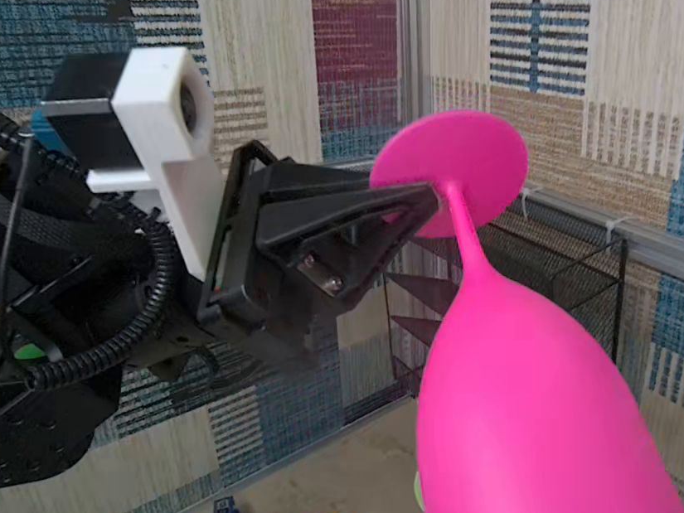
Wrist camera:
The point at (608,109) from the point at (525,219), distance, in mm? 164 millimetres.
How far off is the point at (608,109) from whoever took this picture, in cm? 57.6 centimetres.
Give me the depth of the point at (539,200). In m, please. 0.654 metres.
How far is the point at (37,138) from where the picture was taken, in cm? 27.6 centimetres.
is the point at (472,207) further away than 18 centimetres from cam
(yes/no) Yes.
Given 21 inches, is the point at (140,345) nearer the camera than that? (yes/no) Yes.
